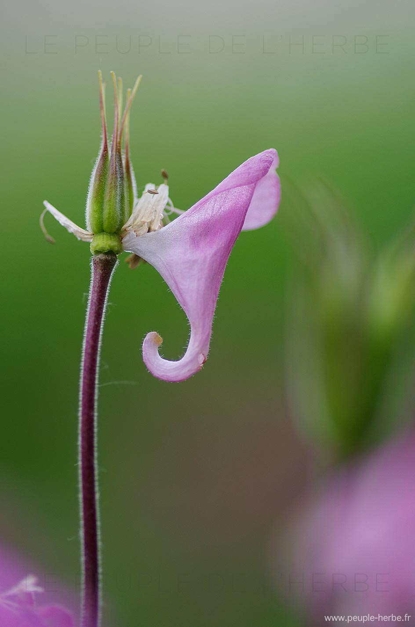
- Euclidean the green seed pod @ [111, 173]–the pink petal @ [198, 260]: 1.6cm
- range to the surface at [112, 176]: 12.4cm
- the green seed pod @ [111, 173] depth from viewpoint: 12.4cm
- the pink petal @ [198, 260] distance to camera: 11.9cm
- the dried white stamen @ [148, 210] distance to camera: 12.8cm
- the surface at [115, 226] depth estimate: 12.3cm
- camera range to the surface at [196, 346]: 11.6cm
